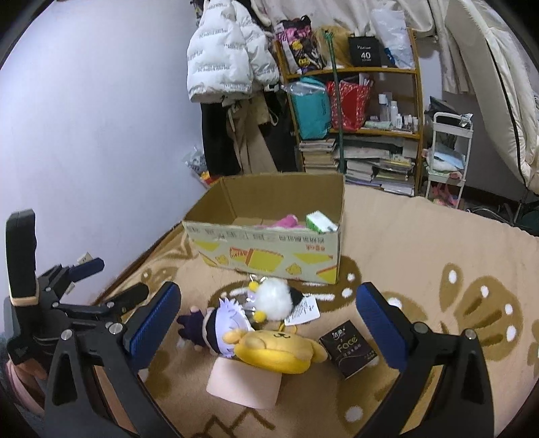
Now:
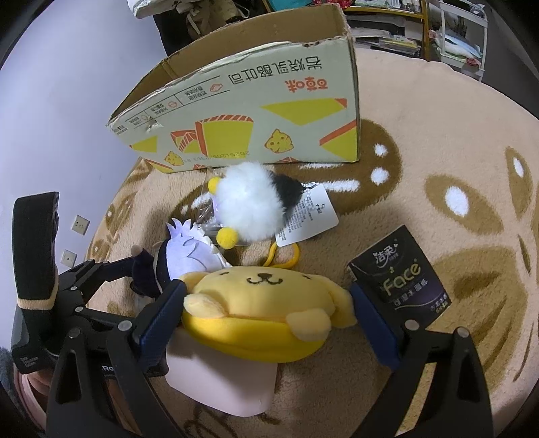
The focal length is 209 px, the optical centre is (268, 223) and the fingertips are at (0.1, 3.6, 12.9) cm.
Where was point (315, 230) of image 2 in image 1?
[306, 319]
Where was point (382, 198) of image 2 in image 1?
[345, 305]
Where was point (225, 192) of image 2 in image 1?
[262, 292]
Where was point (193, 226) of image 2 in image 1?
[236, 303]
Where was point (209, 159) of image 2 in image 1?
[248, 268]
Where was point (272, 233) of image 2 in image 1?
[283, 318]
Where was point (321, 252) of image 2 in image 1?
[308, 330]
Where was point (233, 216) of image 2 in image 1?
[266, 305]
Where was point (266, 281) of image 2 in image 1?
[282, 336]
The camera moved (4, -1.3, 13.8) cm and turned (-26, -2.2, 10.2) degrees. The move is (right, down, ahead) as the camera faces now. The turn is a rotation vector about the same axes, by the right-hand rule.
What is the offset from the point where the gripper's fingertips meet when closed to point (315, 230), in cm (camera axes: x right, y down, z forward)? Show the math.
Same point in image 1: (306, 319)
Lens distortion: too large to triangulate
Estimated depth ≈ 15.5 cm
Right of the camera = (x - centre x) · depth / focal length = (315 - 268) · 15.5 / 209 = 3.5 cm
Down from the camera = (y - centre y) · depth / focal length = (230 - 223) · 15.5 / 209 = 0.5 cm
Offset = (right, down, depth) - fingertips = (3.5, 0.5, 15.5) - (0.1, 3.6, 12.9) = (3.4, -3.1, 2.6) cm
Would the fingertips close on that exact spot? no
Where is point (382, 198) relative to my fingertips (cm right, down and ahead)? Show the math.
Same point in image 1: (345, 305)
Lens distortion: too large to triangulate
Estimated depth ≈ 14.6 cm
Right of the camera ≈ 9.0 cm
Down from the camera ≈ -2.0 cm
Offset = (right, down, depth) - fingertips = (9.0, -2.0, 14.6) - (0.1, 3.6, 12.9) = (8.9, -5.6, 1.7) cm
Would the fingertips close on that exact spot? no
